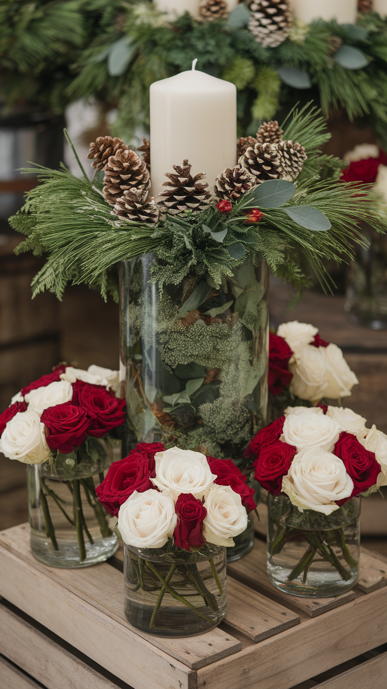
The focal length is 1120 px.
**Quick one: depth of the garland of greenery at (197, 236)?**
Approximately 1.121 meters.

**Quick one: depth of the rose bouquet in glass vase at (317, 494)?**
Approximately 1.111 meters.

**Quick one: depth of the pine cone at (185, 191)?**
Approximately 1.131 meters.

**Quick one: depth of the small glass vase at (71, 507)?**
Approximately 1.234 meters.

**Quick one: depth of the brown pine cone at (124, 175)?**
Approximately 1.135 meters.

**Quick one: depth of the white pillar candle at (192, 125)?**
Approximately 1.149 meters.

